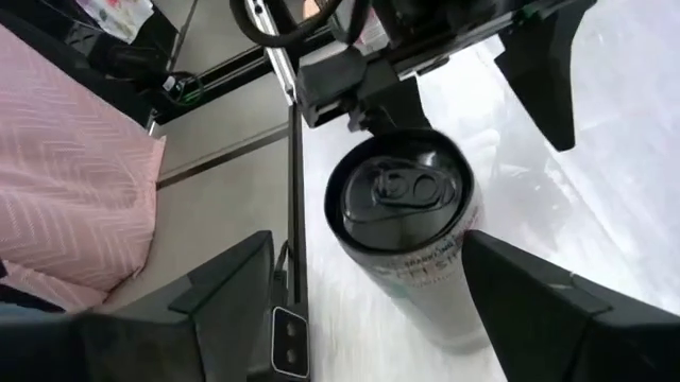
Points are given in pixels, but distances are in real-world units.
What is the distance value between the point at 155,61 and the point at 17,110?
5.192 ft

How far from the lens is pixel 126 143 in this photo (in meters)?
2.131

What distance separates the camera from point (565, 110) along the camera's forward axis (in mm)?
196

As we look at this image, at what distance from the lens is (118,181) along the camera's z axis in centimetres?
192.2

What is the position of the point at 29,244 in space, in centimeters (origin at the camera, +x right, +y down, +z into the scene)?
(-123.7, 21.5, 138.7)

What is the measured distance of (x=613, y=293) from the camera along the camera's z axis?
7.2cm

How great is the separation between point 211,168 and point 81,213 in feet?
2.167

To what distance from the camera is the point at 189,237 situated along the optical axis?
1748 millimetres

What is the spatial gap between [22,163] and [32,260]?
0.425m

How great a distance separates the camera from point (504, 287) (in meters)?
0.091

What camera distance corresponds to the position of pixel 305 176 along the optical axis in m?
0.384

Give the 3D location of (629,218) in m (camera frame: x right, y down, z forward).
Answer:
(0.193, 0.018, 0.228)

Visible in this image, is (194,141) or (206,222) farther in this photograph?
(194,141)

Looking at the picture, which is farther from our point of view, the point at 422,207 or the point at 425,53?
the point at 425,53

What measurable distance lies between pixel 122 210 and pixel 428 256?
210.0 cm

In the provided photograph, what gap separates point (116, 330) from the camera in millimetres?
39

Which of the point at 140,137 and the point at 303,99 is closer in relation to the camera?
the point at 303,99

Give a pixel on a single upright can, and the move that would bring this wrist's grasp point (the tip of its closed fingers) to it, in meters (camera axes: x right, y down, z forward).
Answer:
(409, 229), offset (0.013, -0.006, 0.005)
